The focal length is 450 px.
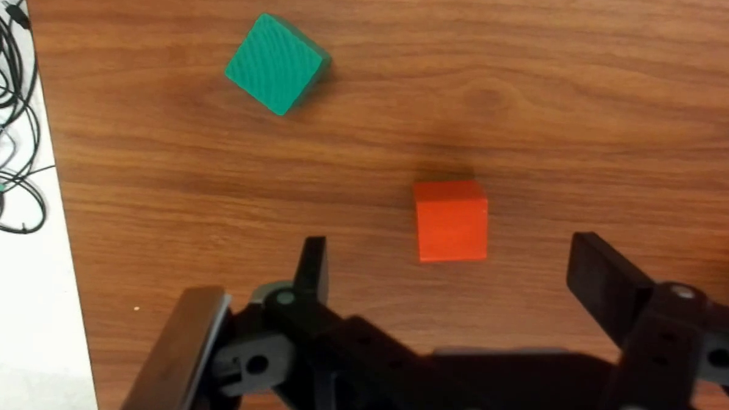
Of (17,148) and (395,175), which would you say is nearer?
(395,175)

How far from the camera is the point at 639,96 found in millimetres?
197

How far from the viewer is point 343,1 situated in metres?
0.19

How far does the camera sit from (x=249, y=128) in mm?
216

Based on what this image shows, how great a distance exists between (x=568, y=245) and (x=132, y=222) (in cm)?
22.5

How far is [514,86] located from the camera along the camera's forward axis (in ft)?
0.66

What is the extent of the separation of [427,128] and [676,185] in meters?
0.12

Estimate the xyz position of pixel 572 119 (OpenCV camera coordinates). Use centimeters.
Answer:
(9.5, -3.9, 20.2)

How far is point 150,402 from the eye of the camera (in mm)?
81

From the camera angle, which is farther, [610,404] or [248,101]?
[248,101]

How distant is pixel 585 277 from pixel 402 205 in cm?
9.6

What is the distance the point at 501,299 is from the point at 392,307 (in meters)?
0.06

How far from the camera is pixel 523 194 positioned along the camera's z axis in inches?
8.52

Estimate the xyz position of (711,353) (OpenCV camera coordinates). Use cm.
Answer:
(8.8, 3.8, 11.2)

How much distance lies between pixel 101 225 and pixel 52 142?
0.155ft

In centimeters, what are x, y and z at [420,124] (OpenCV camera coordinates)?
(2.6, -3.8, 20.9)

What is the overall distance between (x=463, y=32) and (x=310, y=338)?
154 mm

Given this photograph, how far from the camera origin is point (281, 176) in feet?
0.73

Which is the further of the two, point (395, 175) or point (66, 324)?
point (66, 324)

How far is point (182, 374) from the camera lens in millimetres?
88

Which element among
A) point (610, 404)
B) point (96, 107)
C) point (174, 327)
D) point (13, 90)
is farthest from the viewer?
point (13, 90)

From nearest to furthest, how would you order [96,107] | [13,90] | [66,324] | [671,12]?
[671,12] → [96,107] → [13,90] → [66,324]

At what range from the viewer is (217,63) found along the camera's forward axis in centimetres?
20.7
